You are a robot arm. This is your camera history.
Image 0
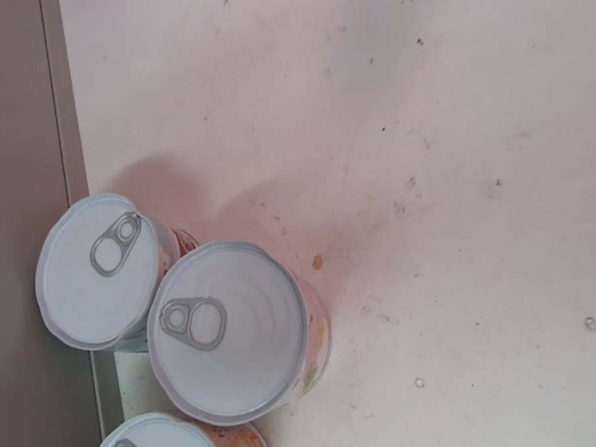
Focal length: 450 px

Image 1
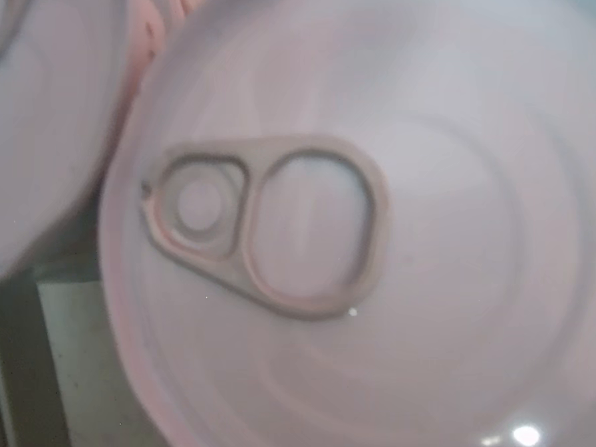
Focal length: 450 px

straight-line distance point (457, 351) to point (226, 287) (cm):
3.0
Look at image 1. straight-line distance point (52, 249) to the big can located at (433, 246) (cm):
5.7
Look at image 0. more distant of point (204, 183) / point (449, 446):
point (204, 183)
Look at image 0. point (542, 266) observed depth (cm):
22.7
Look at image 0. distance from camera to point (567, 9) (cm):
25.9
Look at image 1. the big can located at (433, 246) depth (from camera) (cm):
5.7
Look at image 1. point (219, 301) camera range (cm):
5.9
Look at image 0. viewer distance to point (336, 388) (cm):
23.2
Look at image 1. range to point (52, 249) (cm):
6.8
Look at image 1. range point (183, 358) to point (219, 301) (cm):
0.9
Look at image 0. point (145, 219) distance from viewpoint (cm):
21.7
